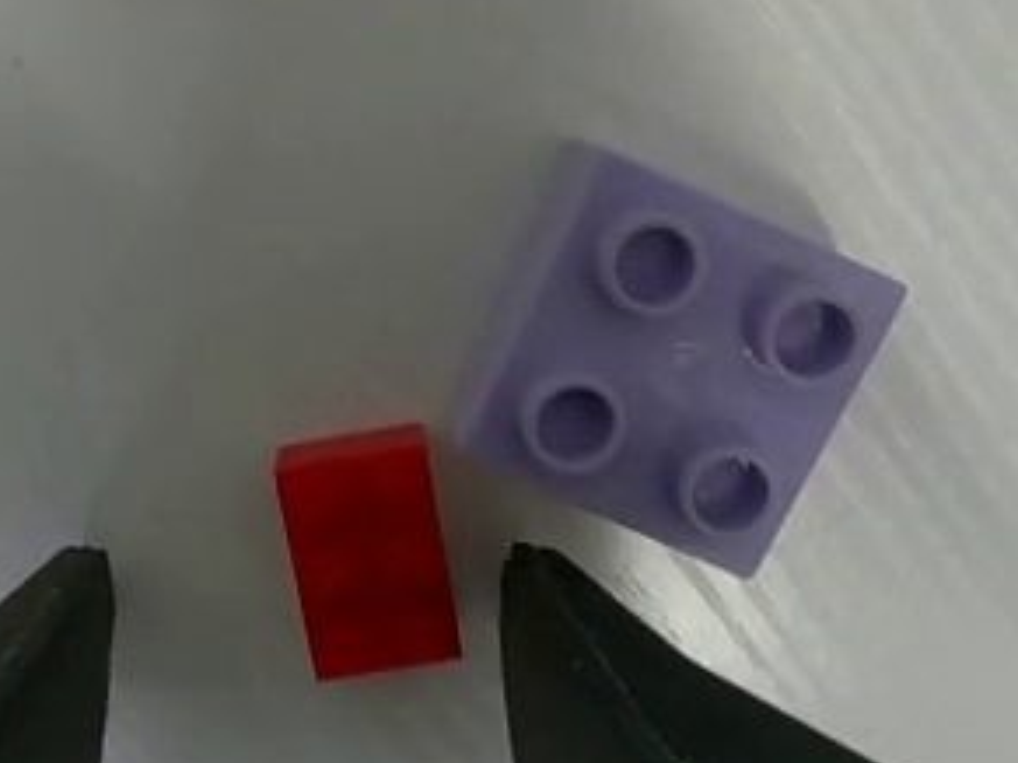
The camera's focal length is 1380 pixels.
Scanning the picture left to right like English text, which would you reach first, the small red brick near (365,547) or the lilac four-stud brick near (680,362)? The small red brick.
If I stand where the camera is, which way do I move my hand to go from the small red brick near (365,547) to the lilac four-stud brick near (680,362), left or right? Right.
